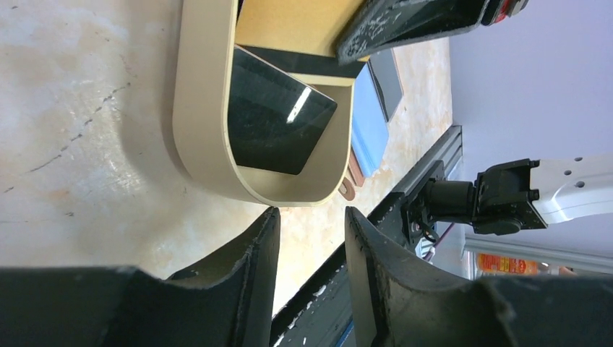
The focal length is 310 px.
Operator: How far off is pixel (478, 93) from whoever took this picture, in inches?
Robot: 26.6 inches.
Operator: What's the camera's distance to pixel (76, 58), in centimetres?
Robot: 11.7 centimetres.
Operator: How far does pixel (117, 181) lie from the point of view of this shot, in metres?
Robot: 0.130 metres.
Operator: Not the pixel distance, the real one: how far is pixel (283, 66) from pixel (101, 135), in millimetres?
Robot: 90 millimetres.
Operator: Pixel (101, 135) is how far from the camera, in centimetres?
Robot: 12.5 centimetres.
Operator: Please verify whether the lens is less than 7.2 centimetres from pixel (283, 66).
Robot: No.
